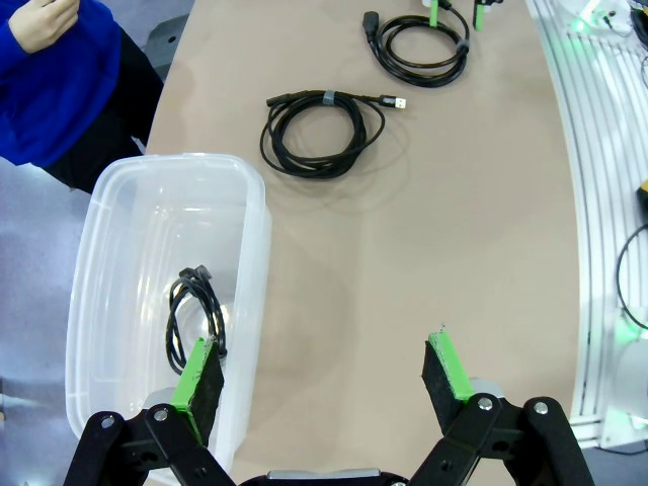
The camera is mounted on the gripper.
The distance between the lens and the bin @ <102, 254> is 38.0 cm.
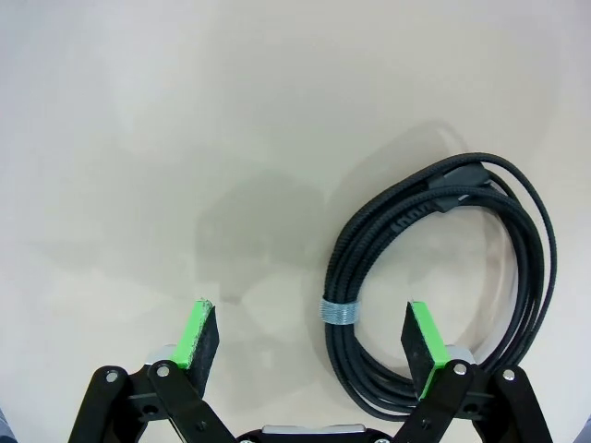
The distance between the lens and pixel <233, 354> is 16.3 cm.
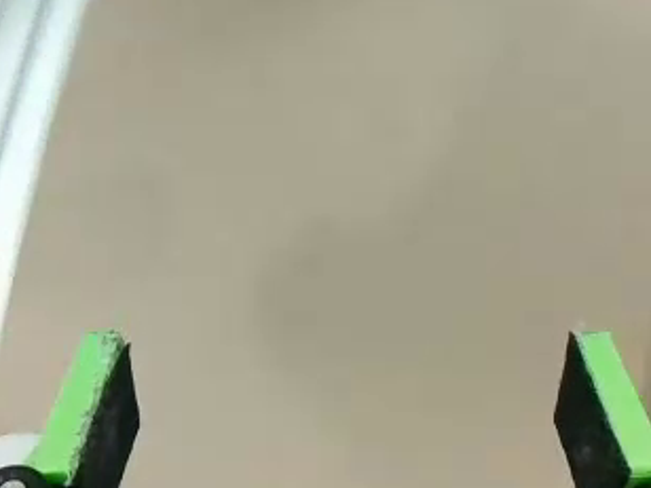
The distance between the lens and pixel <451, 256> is 28.8 cm.
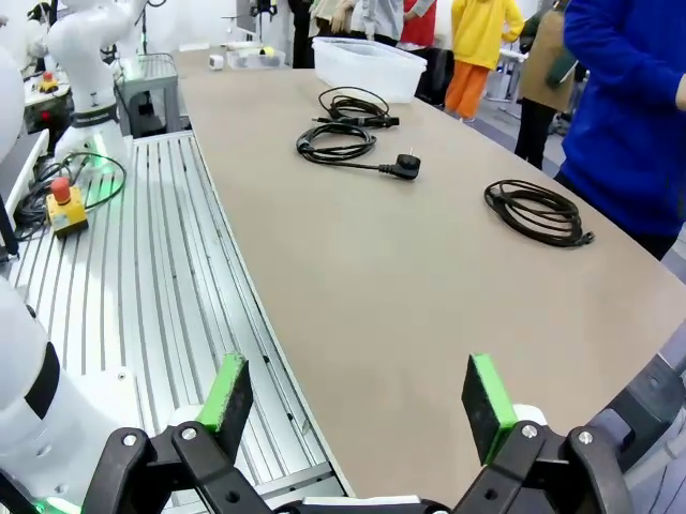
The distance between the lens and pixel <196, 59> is 205.9 cm.
